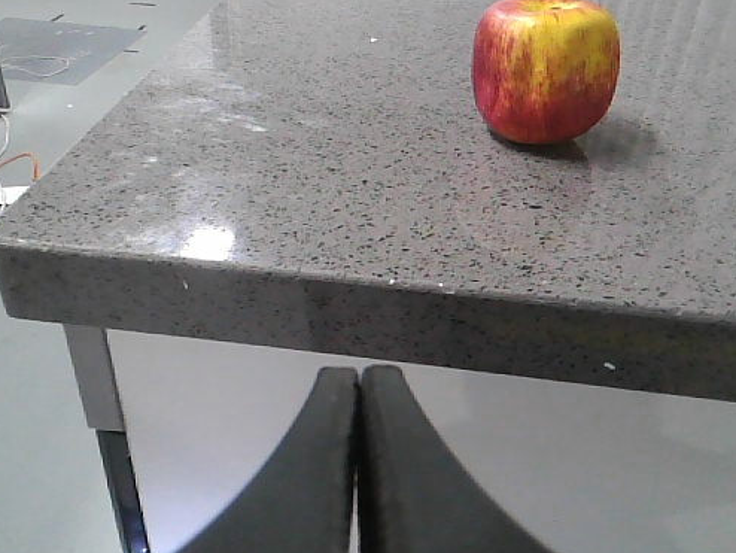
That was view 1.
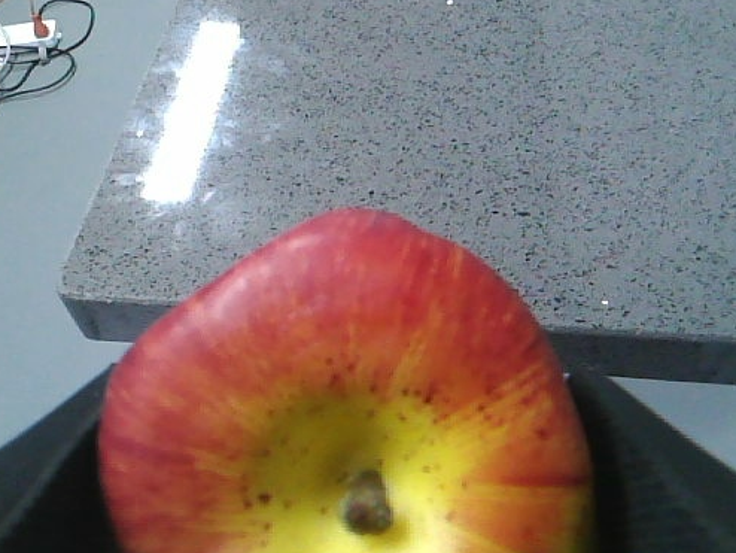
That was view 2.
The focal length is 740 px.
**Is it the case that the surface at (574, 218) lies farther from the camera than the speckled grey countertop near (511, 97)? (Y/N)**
N

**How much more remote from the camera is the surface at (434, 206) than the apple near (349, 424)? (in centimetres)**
27.6 cm

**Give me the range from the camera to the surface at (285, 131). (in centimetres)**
40.7 cm

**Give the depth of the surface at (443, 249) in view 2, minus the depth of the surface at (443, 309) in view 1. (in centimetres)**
-17.4 cm

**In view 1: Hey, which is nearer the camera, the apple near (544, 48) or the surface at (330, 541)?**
the surface at (330, 541)

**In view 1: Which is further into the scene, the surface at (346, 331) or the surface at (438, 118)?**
the surface at (438, 118)

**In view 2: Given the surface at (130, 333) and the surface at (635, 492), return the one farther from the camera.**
the surface at (130, 333)

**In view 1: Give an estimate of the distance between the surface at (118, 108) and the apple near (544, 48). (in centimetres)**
22.4 cm

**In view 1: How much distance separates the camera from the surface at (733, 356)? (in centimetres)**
27.3 cm

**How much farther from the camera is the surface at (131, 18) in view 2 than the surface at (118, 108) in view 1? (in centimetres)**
153.2 cm

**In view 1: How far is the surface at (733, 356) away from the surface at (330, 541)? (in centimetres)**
24.3 cm

